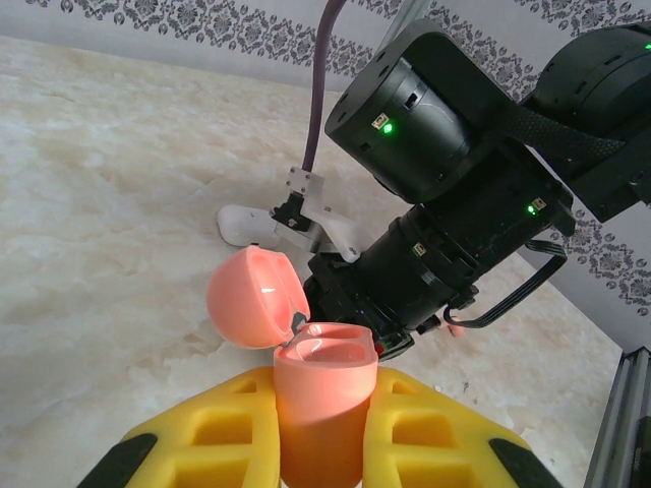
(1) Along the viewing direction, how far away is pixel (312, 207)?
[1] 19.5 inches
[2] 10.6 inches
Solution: 2
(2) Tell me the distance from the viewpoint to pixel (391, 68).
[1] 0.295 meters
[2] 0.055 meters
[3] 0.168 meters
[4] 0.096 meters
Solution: 3
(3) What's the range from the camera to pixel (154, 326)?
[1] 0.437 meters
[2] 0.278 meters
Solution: 2
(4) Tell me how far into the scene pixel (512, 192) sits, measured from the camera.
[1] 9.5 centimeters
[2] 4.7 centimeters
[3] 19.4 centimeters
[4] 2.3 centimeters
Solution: 3
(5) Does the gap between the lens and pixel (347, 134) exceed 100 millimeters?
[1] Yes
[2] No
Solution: 1
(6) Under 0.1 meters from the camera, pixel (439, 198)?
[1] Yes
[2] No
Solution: 2
